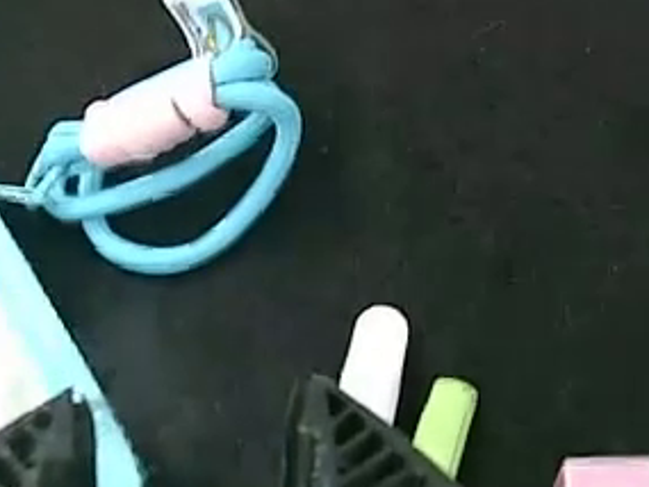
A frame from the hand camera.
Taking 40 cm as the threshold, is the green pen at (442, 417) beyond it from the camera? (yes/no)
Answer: no
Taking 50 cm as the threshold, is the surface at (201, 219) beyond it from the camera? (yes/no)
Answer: no
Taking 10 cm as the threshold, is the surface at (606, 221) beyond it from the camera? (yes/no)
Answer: yes
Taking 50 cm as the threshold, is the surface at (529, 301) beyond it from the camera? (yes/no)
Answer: no
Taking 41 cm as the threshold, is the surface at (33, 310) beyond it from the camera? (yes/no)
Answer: no
